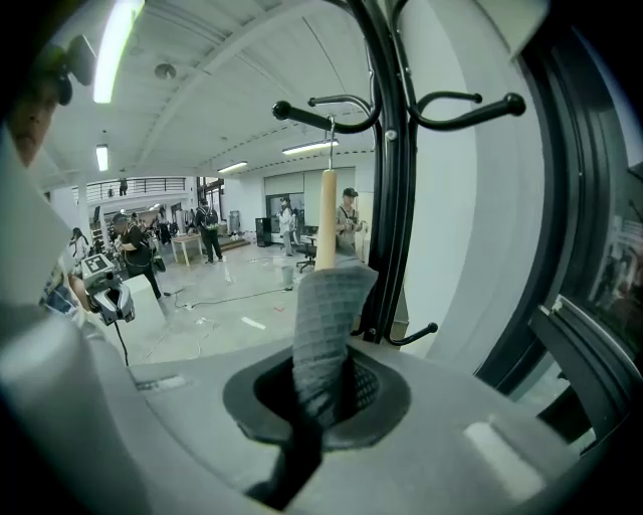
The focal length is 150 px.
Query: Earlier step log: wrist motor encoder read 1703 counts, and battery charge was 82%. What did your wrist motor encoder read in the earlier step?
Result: The wrist motor encoder read 1703 counts.
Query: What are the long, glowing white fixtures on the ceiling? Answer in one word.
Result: Lights
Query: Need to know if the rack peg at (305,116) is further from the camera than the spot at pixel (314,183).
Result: no
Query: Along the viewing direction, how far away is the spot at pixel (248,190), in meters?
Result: 4.82 meters
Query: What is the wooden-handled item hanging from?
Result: It is hanging from a hook on the black rack.
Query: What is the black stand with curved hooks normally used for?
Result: Hanging coats and hats
